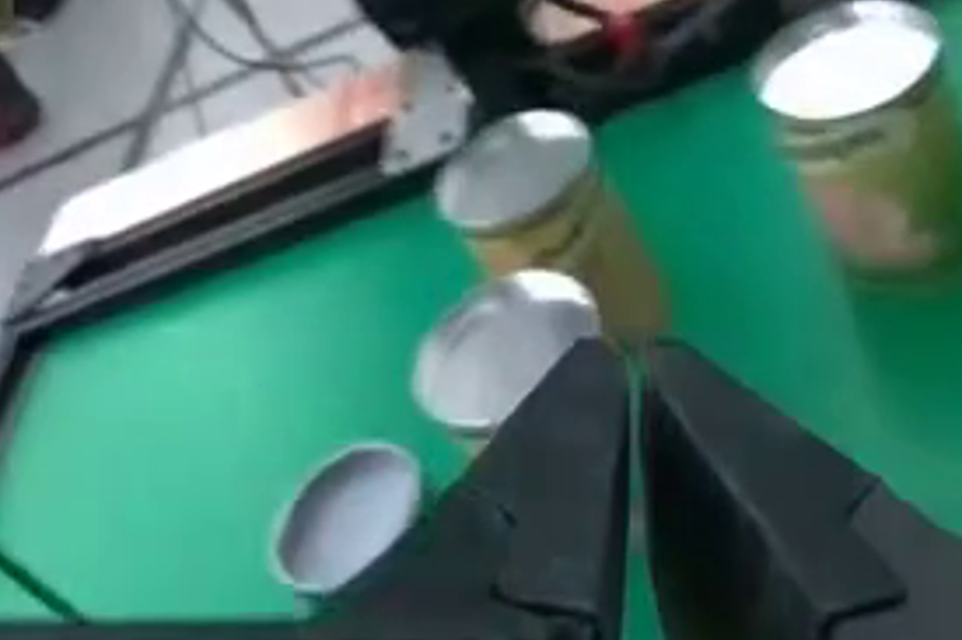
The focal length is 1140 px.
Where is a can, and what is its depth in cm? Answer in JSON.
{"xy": [848, 75], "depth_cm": 41.9}
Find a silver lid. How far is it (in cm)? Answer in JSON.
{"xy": [522, 162], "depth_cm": 47.3}
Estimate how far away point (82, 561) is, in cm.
55.8
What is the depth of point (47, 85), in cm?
372.8
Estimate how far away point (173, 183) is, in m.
0.82
